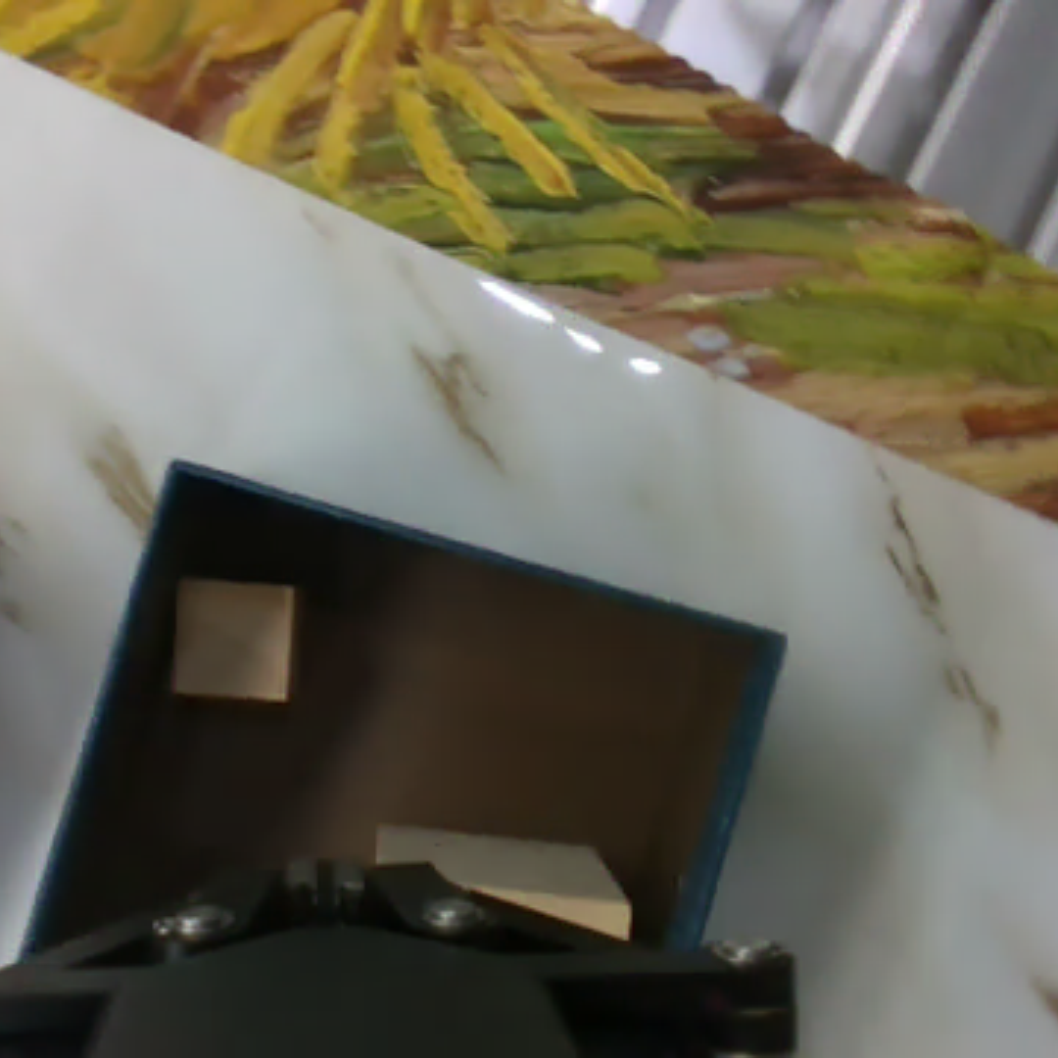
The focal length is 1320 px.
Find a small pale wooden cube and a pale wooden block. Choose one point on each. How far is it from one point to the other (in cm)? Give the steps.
Small pale wooden cube: at (233, 659), depth ≈ 34.2 cm
Pale wooden block: at (548, 877), depth ≈ 32.6 cm
Offset across the image ≈ 9.4 cm
Depth offset = 34.2 - 32.6 = 1.6 cm
Total distance = sqrt(offset across the image^2 + depth offset^2) = sqrt(9.4^2 + 1.6^2) = 9.5 cm
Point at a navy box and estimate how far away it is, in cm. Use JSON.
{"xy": [527, 703], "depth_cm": 36.8}
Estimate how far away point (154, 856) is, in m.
0.372
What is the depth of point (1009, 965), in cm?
36.1
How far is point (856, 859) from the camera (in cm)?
36.4
